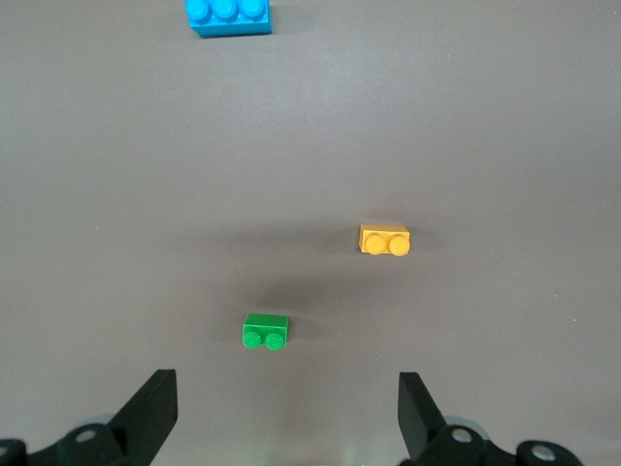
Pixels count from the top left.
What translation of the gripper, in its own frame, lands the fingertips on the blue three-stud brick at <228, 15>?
8.7 centimeters left, 29.1 centimeters up and 28.8 centimeters forward.
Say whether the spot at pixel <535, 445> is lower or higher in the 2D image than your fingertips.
The spot at pixel <535, 445> is lower in the 2D image.
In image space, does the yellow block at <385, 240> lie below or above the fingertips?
The yellow block at <385, 240> appears above the fingertips in the frame.
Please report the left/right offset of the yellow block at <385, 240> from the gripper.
Probably 10.4 centimeters right.
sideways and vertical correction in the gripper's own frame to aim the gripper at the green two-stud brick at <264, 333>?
It's 6.0 centimeters left and 10.5 centimeters down.
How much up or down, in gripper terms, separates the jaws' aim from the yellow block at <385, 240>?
Approximately 2.9 centimeters up.
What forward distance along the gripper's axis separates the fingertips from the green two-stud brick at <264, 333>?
The green two-stud brick at <264, 333>: 35.8 centimeters.
